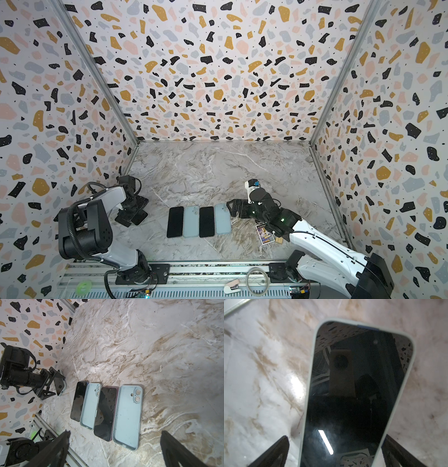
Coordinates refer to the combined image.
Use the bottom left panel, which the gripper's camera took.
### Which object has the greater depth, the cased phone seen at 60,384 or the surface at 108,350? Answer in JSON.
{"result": "cased phone seen at 60,384"}

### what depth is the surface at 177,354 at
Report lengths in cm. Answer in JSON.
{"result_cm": 22.4}

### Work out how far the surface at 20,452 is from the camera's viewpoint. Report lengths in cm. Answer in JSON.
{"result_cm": 31.1}

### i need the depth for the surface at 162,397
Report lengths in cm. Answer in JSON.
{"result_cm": 22.1}

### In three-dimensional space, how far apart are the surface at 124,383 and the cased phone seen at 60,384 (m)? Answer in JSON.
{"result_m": 0.376}

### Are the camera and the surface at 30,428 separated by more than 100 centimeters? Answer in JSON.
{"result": false}

